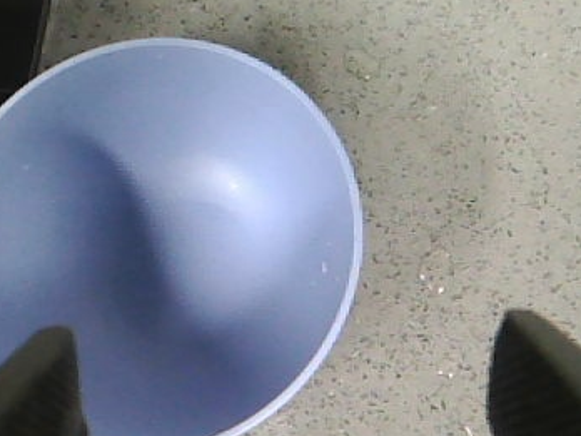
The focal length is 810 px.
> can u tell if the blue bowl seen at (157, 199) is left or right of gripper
left
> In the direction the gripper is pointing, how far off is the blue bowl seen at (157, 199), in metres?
0.22
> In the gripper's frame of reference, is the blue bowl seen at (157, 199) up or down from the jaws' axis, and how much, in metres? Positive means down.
0.07
